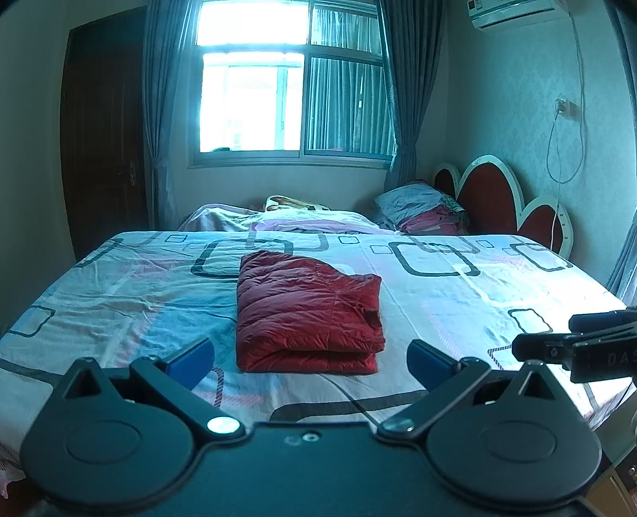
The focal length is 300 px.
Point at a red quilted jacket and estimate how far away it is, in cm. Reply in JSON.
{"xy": [306, 316], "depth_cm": 24.9}
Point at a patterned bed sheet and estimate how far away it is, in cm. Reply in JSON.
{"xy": [149, 293], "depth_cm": 32.6}
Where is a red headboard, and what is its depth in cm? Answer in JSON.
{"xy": [487, 191], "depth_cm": 160.9}
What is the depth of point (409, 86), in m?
1.872
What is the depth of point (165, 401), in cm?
6.8
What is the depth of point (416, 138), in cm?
205.9
